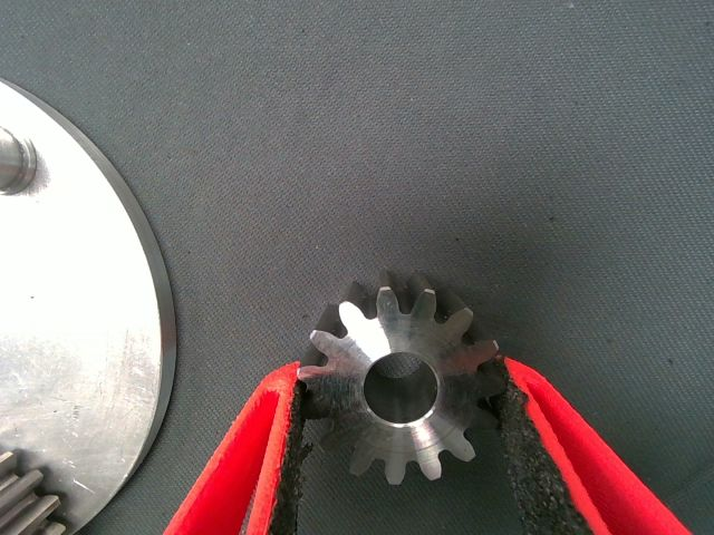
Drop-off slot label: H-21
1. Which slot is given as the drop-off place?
The drop-off slot is H-21.
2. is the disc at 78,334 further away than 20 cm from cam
no
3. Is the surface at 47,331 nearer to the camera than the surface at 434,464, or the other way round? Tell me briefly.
The surface at 434,464, by the look of it.
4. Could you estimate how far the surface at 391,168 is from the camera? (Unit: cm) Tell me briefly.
The depth is 10.4 cm.
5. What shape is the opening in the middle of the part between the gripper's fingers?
Round
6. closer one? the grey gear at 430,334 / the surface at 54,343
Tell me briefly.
That's the grey gear at 430,334.
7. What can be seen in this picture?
A red and black gripper is closed around a metal gear above a dark grey surface, with part of a silver metal disc at the left.
